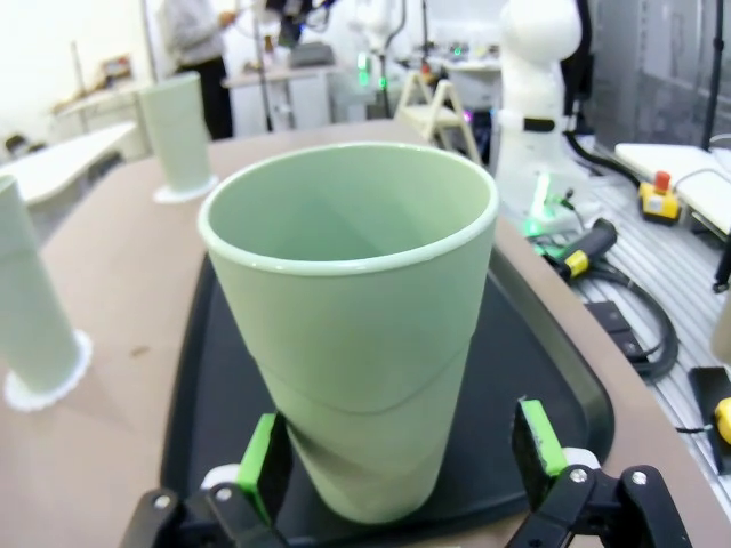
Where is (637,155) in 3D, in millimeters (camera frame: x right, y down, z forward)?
(656, -305, 827)

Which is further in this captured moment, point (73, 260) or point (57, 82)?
point (57, 82)

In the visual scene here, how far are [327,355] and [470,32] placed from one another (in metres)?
2.217

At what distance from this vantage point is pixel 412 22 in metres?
2.289

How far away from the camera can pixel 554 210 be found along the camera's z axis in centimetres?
67.9

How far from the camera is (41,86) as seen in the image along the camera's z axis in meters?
2.732

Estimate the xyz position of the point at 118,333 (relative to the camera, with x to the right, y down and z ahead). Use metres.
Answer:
(-0.213, 0.045, 0.310)

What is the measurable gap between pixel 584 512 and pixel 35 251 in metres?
0.338

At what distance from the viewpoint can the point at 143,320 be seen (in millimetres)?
323

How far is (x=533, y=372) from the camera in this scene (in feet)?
0.837

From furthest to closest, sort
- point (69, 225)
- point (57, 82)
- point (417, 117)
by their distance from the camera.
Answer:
point (57, 82)
point (417, 117)
point (69, 225)

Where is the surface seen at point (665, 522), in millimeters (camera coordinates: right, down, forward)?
(67, 54, 65)

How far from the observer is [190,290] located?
0.355 m

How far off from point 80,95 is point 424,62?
8.630ft

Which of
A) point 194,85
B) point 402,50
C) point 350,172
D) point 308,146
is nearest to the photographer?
point 350,172

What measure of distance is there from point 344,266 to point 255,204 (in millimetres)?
60

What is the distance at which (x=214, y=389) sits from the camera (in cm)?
25.9

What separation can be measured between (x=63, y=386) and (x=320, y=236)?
264 millimetres

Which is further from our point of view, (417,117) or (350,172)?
(417,117)

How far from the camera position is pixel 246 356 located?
0.282m

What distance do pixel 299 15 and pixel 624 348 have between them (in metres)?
0.708

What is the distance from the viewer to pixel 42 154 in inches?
40.47
